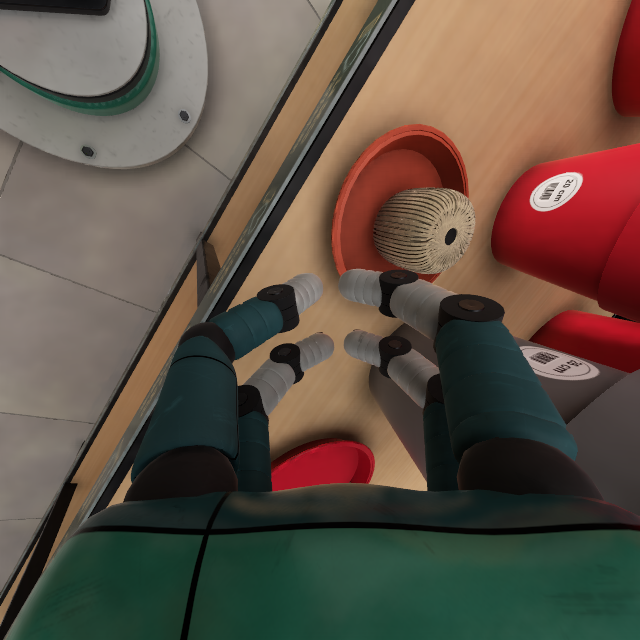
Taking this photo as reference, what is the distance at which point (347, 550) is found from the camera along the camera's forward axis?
2.6 centimetres

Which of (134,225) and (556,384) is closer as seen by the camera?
(556,384)

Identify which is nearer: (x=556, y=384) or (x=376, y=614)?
(x=376, y=614)

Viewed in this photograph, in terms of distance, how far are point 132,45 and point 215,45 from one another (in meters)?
0.223

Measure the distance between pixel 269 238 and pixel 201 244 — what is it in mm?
391

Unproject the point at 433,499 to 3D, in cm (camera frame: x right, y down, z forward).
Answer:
(1.6, 2.5, 3.4)

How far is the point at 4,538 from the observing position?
853 mm

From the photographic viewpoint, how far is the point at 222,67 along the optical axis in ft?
1.905

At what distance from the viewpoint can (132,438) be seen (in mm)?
255

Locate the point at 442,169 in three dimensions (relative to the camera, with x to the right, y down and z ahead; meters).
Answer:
(0.130, -0.159, 0.259)

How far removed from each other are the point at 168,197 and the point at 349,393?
677mm

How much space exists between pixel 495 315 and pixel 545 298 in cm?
60.2

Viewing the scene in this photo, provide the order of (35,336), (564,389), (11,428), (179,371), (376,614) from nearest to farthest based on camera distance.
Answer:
(376,614)
(179,371)
(564,389)
(35,336)
(11,428)

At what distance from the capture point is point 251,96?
62.5 cm

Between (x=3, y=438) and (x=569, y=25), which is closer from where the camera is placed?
(x=569, y=25)

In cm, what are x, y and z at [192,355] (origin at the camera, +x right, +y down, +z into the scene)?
(-3.6, 1.0, 6.9)

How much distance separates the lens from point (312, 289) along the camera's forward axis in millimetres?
114

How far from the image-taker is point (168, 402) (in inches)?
2.16

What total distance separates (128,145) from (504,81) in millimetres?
692

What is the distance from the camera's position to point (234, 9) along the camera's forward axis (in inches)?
21.63

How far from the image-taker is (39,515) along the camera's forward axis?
0.871 meters

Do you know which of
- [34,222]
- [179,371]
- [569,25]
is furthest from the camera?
[34,222]

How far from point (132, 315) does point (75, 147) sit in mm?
410
